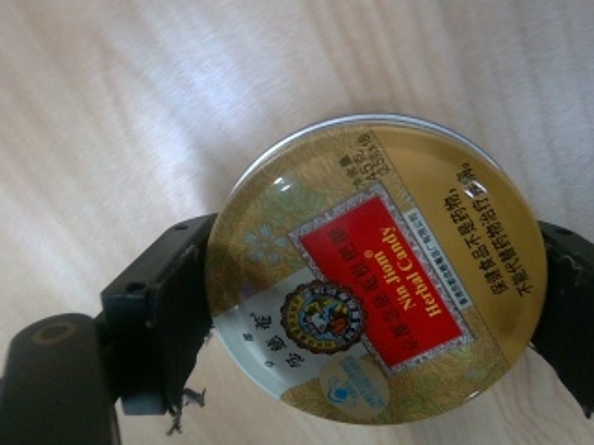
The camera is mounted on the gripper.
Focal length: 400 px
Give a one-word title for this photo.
Tin
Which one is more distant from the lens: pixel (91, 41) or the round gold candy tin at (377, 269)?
Pixel (91, 41)
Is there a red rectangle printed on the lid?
Yes, the lid has a red rectangle printed on it.
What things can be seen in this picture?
A round gold herbal candy tin, black gripper fingers and a pale wood-grain surface are in view.
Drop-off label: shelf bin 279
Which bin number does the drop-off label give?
Bin 279
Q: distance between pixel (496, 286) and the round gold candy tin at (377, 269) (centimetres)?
Approx. 2.2 cm
